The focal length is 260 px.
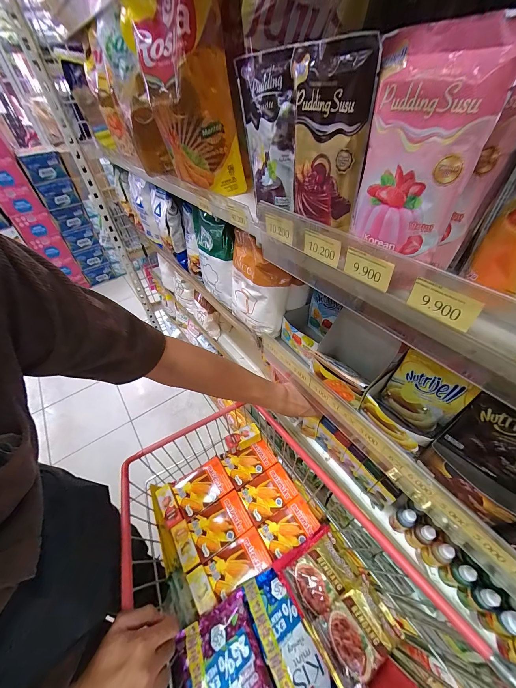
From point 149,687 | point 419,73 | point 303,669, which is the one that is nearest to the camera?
point 419,73

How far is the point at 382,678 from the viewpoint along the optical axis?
401 millimetres

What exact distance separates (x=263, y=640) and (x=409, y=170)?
707 millimetres

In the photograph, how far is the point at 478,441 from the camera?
359mm

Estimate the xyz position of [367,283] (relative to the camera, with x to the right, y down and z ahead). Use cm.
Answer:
(10.9, -6.1, 26.3)

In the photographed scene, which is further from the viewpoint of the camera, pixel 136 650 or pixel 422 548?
pixel 422 548

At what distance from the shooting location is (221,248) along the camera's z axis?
1.780 ft

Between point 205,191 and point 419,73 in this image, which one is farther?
point 205,191

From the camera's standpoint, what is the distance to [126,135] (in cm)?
68.3

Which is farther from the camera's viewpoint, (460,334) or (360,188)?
(360,188)

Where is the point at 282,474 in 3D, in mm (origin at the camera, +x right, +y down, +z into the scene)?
(63, 332, 670)

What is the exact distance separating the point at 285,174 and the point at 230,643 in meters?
0.73

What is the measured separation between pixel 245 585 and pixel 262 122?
2.479 ft

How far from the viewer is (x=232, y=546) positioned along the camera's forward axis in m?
0.57

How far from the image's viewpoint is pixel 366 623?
1.471 feet

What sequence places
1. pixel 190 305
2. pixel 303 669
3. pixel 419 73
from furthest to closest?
pixel 190 305
pixel 303 669
pixel 419 73

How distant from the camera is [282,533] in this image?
59.2cm

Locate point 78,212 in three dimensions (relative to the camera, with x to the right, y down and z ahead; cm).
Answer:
(-155.3, -113.9, 228.2)

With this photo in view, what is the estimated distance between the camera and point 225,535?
0.58m

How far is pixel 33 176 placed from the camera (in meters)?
2.02

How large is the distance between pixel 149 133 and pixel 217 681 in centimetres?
95.8

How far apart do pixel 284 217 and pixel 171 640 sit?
1.745ft

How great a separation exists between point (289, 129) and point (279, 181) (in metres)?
0.05
